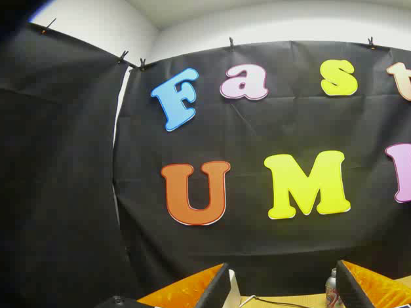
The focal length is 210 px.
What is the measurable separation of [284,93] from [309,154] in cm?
29.8

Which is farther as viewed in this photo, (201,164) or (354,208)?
(201,164)

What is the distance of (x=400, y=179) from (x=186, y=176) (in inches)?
33.85

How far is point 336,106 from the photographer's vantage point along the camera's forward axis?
681 mm

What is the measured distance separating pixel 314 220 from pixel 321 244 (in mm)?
114

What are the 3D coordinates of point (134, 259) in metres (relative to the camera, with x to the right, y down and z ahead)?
(-0.395, 0.531, 0.857)

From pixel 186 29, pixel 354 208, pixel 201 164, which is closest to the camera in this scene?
pixel 354 208

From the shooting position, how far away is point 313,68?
29.22 inches

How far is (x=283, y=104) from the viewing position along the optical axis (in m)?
0.752

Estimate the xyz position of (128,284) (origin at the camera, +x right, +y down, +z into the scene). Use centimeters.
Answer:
(-44.8, 64.6, 78.3)

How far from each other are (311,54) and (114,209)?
1182 mm

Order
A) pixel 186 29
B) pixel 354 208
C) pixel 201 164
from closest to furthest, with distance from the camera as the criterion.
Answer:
pixel 354 208 → pixel 201 164 → pixel 186 29

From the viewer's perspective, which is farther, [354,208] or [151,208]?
[151,208]

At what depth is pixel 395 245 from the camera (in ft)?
1.585

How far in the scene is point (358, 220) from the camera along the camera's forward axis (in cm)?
56.6

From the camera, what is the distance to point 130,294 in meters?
0.756

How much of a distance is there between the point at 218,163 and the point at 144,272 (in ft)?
2.269

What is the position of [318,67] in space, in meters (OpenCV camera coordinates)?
(0.436, -0.443, 0.737)

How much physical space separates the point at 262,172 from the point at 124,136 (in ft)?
2.235

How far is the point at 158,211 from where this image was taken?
0.841 meters

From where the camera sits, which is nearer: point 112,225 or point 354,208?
point 354,208

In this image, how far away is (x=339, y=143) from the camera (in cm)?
65.1

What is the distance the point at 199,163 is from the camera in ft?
2.679
